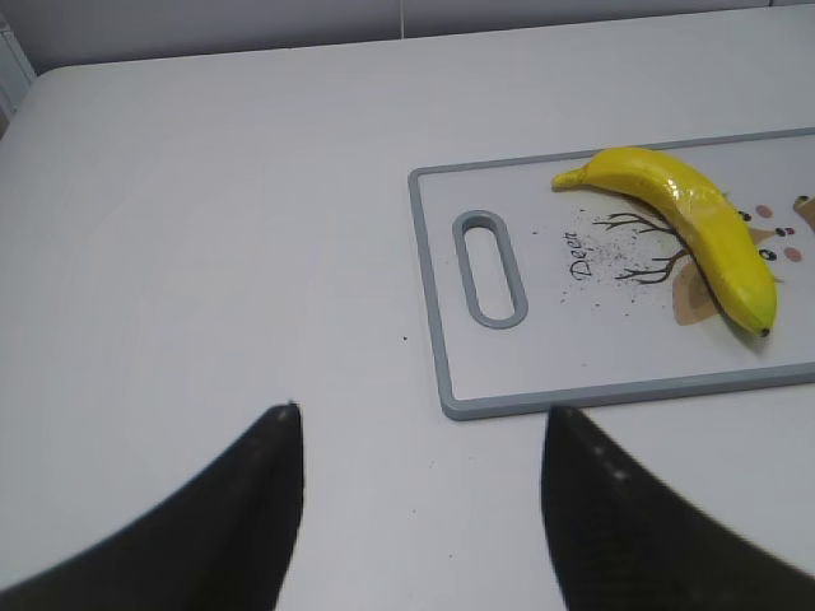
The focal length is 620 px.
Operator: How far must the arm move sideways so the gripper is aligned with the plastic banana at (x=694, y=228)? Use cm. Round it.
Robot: Right 19 centimetres
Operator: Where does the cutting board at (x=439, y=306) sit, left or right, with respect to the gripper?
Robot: Right
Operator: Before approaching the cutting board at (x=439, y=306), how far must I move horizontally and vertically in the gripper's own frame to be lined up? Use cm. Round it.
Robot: Right 2 centimetres, then down 9 centimetres
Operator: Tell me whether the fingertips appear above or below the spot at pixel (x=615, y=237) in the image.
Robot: Below
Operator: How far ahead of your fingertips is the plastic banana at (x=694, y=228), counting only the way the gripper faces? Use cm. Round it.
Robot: 32 centimetres
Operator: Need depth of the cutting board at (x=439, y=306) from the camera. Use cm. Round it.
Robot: 43 centimetres
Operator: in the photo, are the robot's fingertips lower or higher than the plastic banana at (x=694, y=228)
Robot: Lower
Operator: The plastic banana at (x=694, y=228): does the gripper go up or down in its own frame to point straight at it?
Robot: Down
